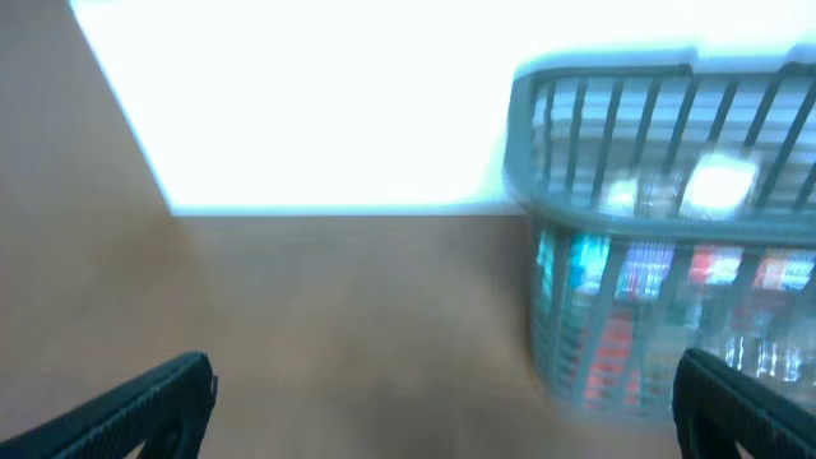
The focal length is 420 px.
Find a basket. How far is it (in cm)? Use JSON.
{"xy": [655, 286], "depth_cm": 27.4}
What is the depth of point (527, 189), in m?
0.262
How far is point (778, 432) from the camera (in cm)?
6.2
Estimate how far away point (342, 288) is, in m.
0.593
